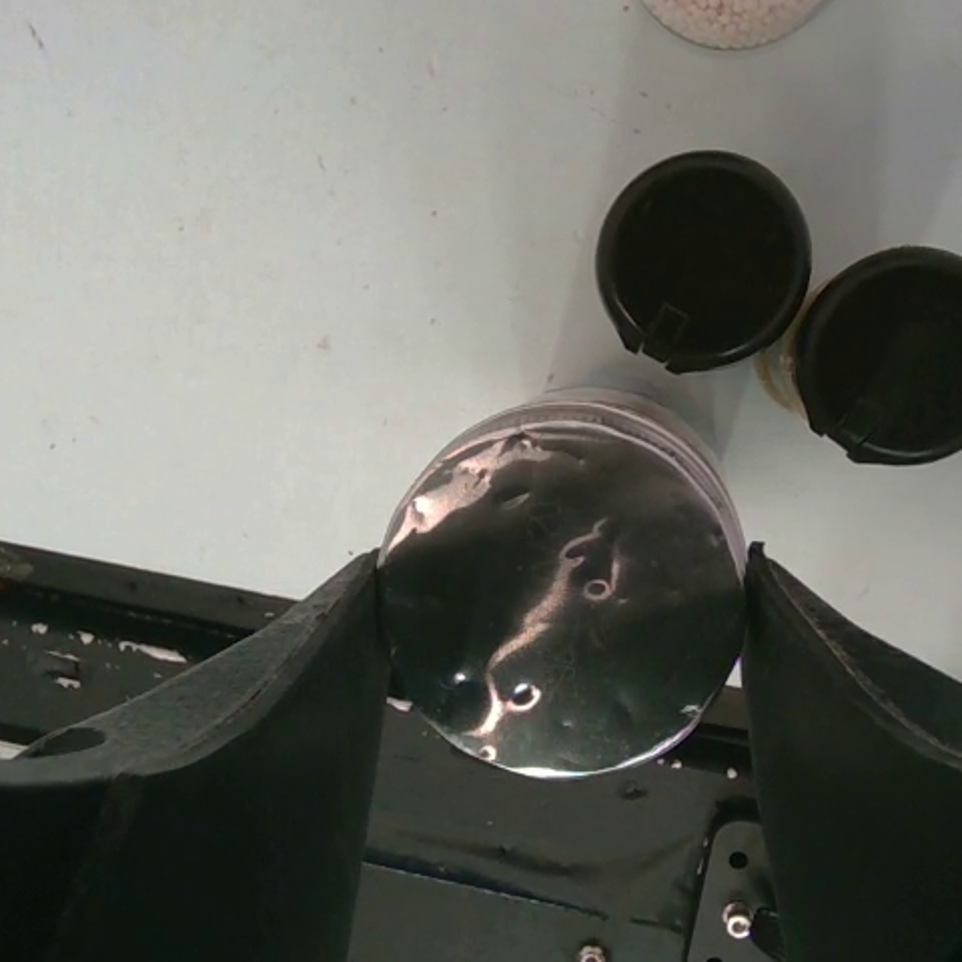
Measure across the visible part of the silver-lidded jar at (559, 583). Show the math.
Actual size: about 5.5 cm
Endpoints: (381, 583), (740, 583)
Size in pixels = 740 - 381 = 359 px
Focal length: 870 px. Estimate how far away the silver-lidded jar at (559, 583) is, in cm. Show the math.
Distance = focal length * actual size / size in pixels = 870 * 5.5 / 359 = 13.3 cm
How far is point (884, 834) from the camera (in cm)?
8.4
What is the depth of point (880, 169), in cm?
25.4
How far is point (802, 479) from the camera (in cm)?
27.2
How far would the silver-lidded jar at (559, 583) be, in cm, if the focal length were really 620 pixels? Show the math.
Distance = focal length * actual size / size in pixels = 620 * 5.5 / 359 = 9.5 cm
